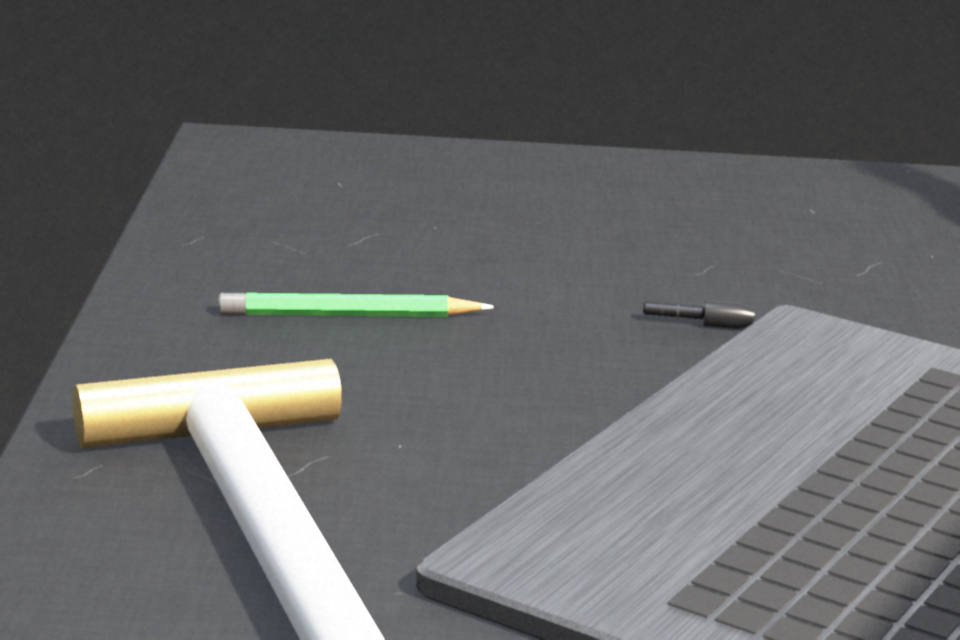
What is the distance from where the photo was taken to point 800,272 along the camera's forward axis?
44.27 inches

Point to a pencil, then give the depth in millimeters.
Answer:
(344, 305), 1036 millimeters

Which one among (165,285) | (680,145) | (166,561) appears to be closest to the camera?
(166,561)

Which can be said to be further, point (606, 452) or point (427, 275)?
point (427, 275)

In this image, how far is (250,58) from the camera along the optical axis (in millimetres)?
3823

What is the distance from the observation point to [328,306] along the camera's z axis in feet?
3.40

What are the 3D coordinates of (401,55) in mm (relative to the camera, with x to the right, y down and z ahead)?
(-142, -478, 3887)

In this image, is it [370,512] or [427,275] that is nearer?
[370,512]

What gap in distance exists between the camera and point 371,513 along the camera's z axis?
0.86m

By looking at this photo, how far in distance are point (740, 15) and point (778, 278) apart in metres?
3.23

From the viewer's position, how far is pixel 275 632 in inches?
30.30

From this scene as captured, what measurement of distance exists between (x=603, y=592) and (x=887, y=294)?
37.5 cm

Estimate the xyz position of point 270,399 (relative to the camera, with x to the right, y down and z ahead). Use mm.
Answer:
(-89, 34, 908)

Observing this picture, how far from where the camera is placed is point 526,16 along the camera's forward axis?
13.722 feet

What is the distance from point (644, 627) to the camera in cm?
76.2

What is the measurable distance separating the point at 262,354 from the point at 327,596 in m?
0.27

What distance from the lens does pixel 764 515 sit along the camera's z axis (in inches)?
33.26

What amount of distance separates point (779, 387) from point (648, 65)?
9.811ft
